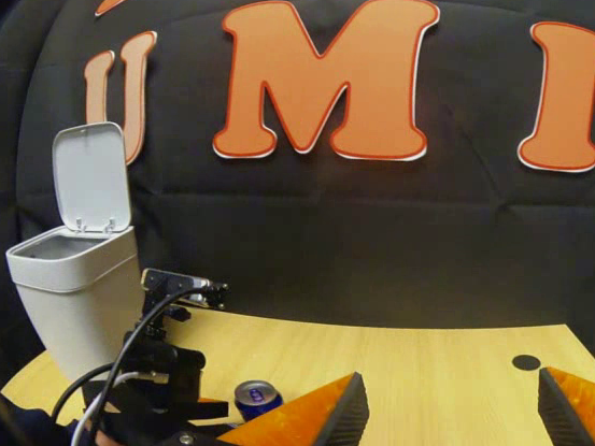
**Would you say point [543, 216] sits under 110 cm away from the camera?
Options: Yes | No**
Yes

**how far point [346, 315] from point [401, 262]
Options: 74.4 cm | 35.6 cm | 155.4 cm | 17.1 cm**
17.1 cm

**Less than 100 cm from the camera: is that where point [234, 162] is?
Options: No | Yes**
Yes

